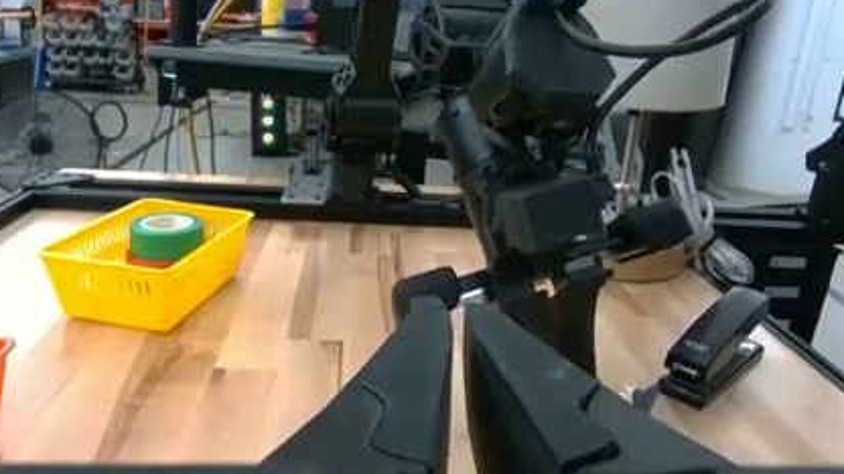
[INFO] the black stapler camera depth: 424 mm
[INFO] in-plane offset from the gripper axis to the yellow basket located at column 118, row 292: left 211 mm; down 158 mm
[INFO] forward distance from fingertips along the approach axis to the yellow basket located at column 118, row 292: 326 mm
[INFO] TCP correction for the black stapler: right 193 mm; down 174 mm
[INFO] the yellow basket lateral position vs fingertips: left 211 mm
